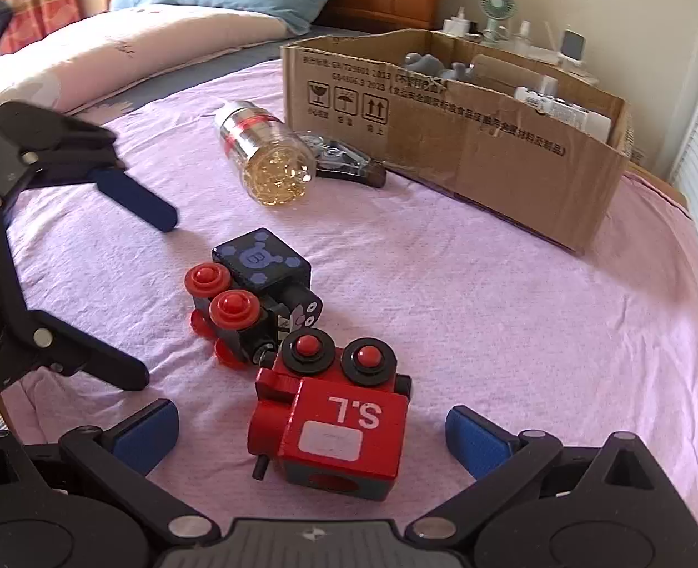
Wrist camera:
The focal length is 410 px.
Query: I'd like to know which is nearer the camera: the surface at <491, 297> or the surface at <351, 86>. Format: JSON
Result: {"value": "surface at <491, 297>"}
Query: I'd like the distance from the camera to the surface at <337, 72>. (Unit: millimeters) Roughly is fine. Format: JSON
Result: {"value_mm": 263}
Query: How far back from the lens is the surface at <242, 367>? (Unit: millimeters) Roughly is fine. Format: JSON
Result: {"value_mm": 160}
